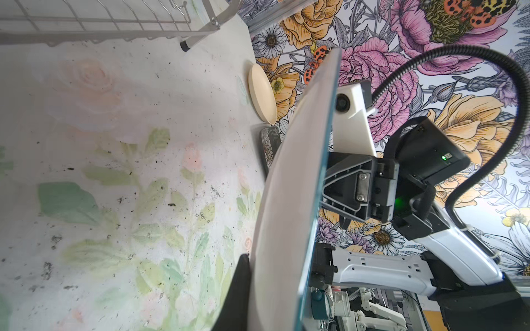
> Tell me the distance from the viewpoint to the dish rack at (52, 22). (Unit: cm) Format: JSON
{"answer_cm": 18.2}
> What's the lateral misalignment of the dish rack at (52, 22) relative to the jaws? (Unit: cm) Format: JSON Count left as positive.
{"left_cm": 19.9}
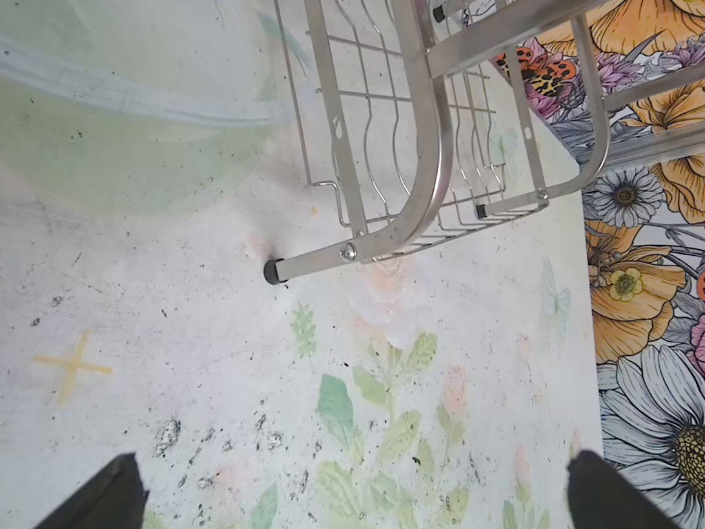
> Tell me the distance from the viewpoint to the yellow cross at (74, 363). (Unit: cm) Format: JSON
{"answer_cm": 20.6}
> What's the lateral misalignment of the yellow cross at (74, 363) relative to the jaws? (Unit: cm) Format: JSON Count left as positive.
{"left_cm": 13.2}
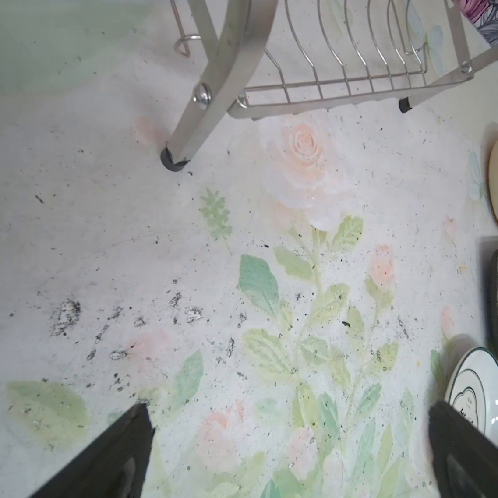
> Tell me the distance from the viewpoint to the dish rack at (379, 40). (Unit: cm) Format: JSON
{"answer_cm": 35.7}
> What's the lateral misalignment of the dish rack at (379, 40) relative to the jaws? (Unit: cm) Format: JSON Positive means left.
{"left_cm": -11.1}
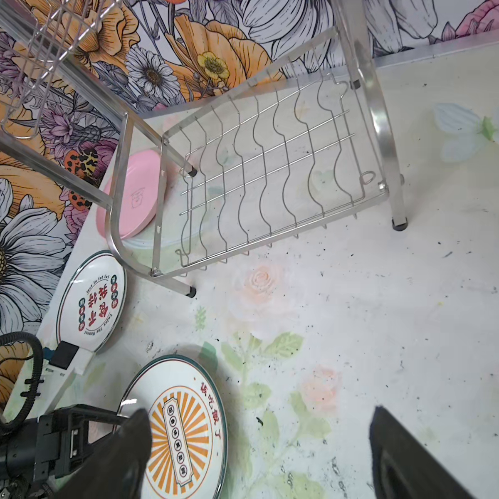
> Tell me the distance from the viewpoint to the steel dish rack at (280, 158). (Unit: cm) Format: JSON
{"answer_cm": 44.1}
> What's the lateral misalignment of the white plate at (171, 389) relative to the jaws? (Unit: cm) Format: JSON Use signs: + is left.
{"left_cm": 12.3}
